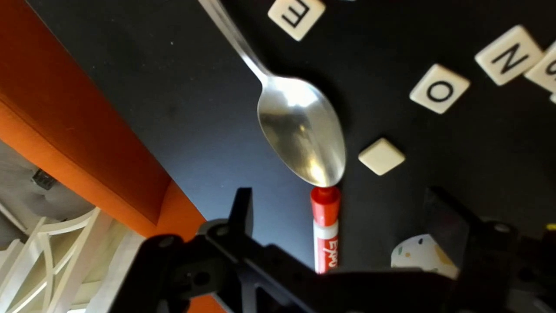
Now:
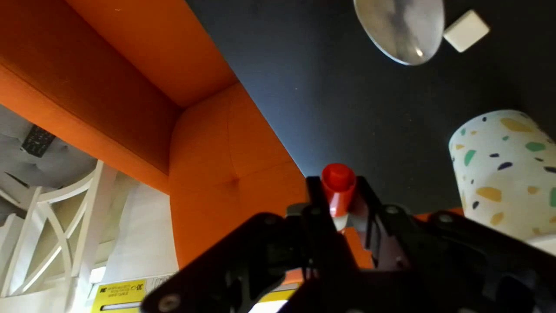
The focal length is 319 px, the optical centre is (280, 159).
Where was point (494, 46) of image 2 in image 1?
[416, 173]
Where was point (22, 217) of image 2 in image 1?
[23, 243]
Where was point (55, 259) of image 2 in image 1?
[39, 293]
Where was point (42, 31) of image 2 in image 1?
[58, 81]
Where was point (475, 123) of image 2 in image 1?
[412, 243]
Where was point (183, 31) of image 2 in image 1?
hidden
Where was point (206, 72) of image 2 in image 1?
hidden
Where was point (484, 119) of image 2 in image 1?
[420, 241]
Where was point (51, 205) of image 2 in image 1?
[49, 238]
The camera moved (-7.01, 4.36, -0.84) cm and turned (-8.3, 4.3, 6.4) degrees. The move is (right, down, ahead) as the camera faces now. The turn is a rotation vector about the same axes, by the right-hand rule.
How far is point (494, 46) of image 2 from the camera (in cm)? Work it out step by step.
In image 1: (416, 173)
Lens distortion: small
Corrected for the turn = (416, 173) rotated by (8.3, -4.3, -6.4) degrees = (388, 113)
Disparity in x = 388 - 494 = -106 px
Pixels from centre = 388 - 280 = 108 px
Depth = (focal length × move right - pixels from centre × move ahead) / disparity = (319 × (-7.01) - 108 × (-0.84)) / (-106) = (-2236.19 - (-90.72)) / (-106) = -2145.47 / (-106) = 20.2 cm
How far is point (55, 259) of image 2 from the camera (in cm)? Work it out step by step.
In image 1: (39, 293)
Lens distortion: small
Corrected for the turn = (39, 293) rotated by (8.3, -4.3, -6.4) degrees = (29, 274)
Disparity in x = 29 - 55 = -26 px
Pixels from centre = 29 - 280 = -251 px
Depth = (focal length × move right - pixels from centre × move ahead) / disparity = (319 × (-7.01) - (-251) × (-0.84)) / (-26) = (-2236.19 - 210.84) / (-26) = -2447.03 / (-26) = 94.1 cm
